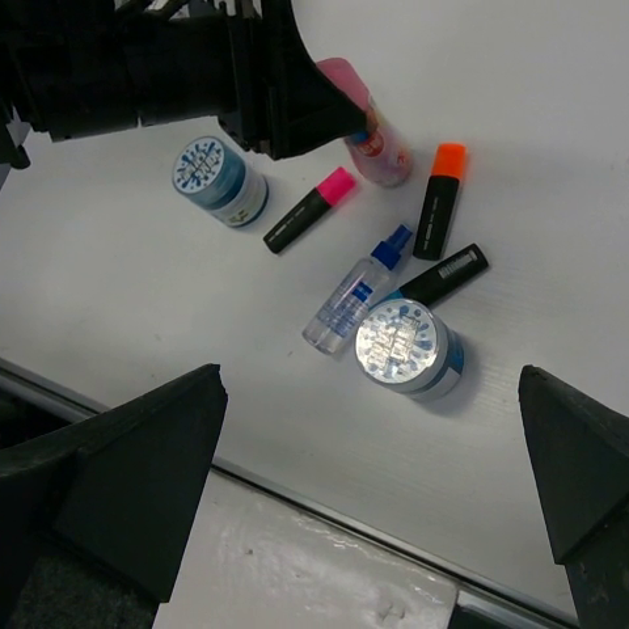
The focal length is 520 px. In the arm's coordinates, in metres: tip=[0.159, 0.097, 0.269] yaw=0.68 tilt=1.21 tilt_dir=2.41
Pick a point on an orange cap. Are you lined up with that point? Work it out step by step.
Orange cap: pixel (450, 160)
Spot straight below the gripper: (516, 438)
Gap right in the image ~ -0.038 m
Gap up in the image ~ 0.234 m
Image right, in the arm's axes = (cos(yaw), sin(yaw)) = (cos(0.68), sin(0.68)) = (0.778, 0.629)
Image up, in the arm's axes = (-sin(yaw), cos(yaw)) = (-0.629, 0.778)
Move = gap right * image right + gap up * image up = -0.038 * (0.778, 0.629) + 0.234 * (-0.629, 0.778) = (-0.177, 0.158) m
New position = tip + move = (0.159, 0.097) + (-0.177, 0.158) = (-0.018, 0.255) m
Distance to move = sqrt((-0.177)**2 + 0.158**2) = 0.237 m
Lined up (within 0.02 m)? 0.237 >= 0.02, so no
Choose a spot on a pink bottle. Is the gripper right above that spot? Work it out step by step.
Pink bottle: pixel (380, 153)
Spot straight below the gripper: (516, 438)
Gap right in the image ~ -0.087 m
Gap up in the image ~ 0.228 m
Image right, in the arm's axes = (cos(yaw), sin(yaw)) = (cos(0.68), sin(0.68)) = (0.778, 0.629)
Image up, in the arm's axes = (-sin(yaw), cos(yaw)) = (-0.629, 0.778)
Move = gap right * image right + gap up * image up = -0.087 * (0.778, 0.629) + 0.228 * (-0.629, 0.778) = (-0.211, 0.123) m
New position = tip + move = (0.159, 0.097) + (-0.211, 0.123) = (-0.052, 0.220) m
Distance to move = sqrt((-0.211)**2 + 0.123**2) = 0.244 m
Lined up (within 0.02 m)? 0.244 >= 0.02, so no
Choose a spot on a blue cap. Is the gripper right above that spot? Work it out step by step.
Blue cap: pixel (388, 249)
Spot straight below the gripper: (516, 438)
Gap right in the image ~ -0.092 m
Gap up in the image ~ 0.155 m
Image right, in the arm's axes = (cos(yaw), sin(yaw)) = (cos(0.68), sin(0.68)) = (0.778, 0.629)
Image up, in the arm's axes = (-sin(yaw), cos(yaw)) = (-0.629, 0.778)
Move = gap right * image right + gap up * image up = -0.092 * (0.778, 0.629) + 0.155 * (-0.629, 0.778) = (-0.169, 0.063) m
New position = tip + move = (0.159, 0.097) + (-0.169, 0.063) = (-0.010, 0.160) m
Distance to move = sqrt((-0.169)**2 + 0.063**2) = 0.180 m
Lined up (within 0.02 m)? 0.180 >= 0.02, so no
